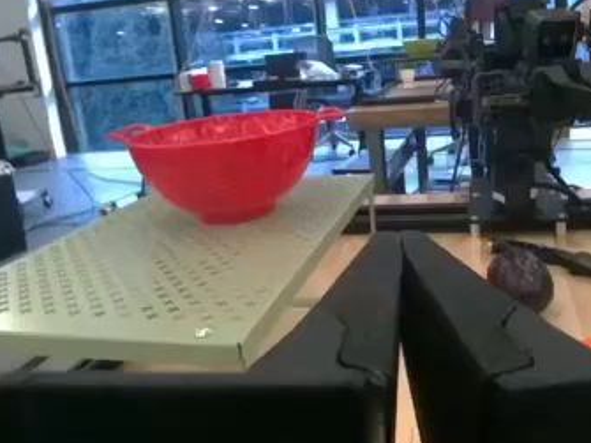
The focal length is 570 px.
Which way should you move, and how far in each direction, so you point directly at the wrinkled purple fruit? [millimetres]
right by 135 and down by 216

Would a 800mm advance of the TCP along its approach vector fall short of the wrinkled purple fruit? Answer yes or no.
no

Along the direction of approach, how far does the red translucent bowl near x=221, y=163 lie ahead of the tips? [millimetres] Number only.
250

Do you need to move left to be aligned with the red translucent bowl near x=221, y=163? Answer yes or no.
yes

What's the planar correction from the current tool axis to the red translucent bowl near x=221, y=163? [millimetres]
left by 96 and down by 75

